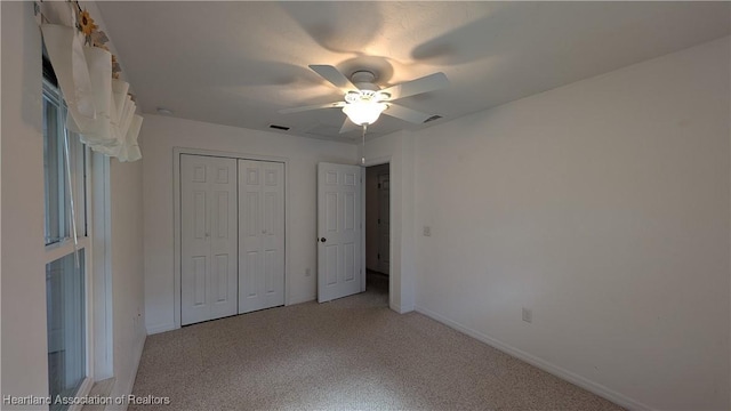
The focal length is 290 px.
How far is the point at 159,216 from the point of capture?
3082 mm

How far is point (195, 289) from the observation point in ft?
10.7

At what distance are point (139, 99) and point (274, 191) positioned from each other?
5.32ft

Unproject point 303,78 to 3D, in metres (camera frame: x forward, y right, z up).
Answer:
(2.11, -0.45, 0.91)

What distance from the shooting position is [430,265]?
3.51m

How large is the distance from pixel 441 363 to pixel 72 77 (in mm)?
2812

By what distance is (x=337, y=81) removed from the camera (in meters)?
1.63

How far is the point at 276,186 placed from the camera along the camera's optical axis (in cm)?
377

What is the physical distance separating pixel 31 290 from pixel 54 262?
0.50 metres

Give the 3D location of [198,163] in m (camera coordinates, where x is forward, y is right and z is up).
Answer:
(3.27, -1.86, 0.46)

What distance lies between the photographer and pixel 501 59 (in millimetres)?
1868

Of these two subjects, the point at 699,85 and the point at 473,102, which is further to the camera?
the point at 473,102

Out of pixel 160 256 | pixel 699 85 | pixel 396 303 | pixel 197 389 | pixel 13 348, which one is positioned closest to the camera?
pixel 13 348

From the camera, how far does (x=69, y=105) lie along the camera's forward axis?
0.88 meters

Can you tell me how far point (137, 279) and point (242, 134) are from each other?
183 cm

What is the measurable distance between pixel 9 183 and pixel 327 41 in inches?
55.8

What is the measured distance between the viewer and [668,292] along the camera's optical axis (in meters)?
1.83

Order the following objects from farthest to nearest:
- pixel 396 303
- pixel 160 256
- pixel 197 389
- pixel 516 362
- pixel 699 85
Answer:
pixel 396 303 → pixel 160 256 → pixel 516 362 → pixel 197 389 → pixel 699 85

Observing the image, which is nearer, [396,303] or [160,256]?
[160,256]

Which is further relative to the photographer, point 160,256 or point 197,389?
point 160,256

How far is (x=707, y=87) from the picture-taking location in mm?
1690

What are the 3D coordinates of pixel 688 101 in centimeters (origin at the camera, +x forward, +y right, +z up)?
(175, 192, 62)

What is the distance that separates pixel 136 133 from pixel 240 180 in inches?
73.1
